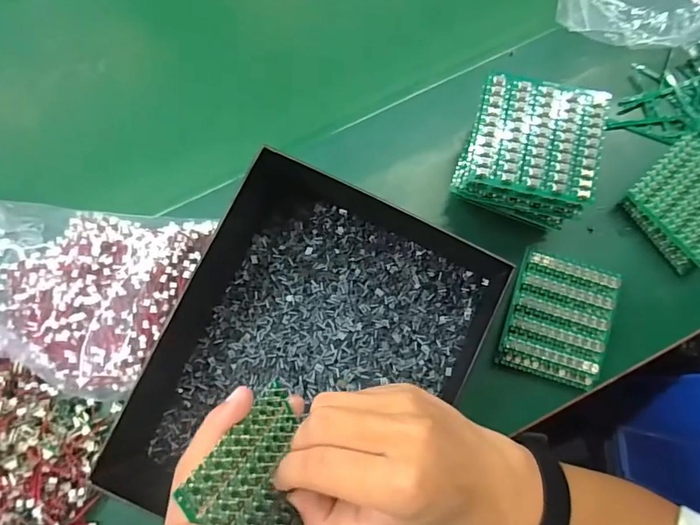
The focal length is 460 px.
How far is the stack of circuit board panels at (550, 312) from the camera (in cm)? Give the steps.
Edge pixels: (575, 263), (542, 377)
True size ≈ 9.7 cm
Size in the image = sqrt((575 - 542)^2 + (377 - 263)^2) = 119 px
Depth = focal length * true size / size in the image = 460 * 9.7 / 119 = 37.5 cm
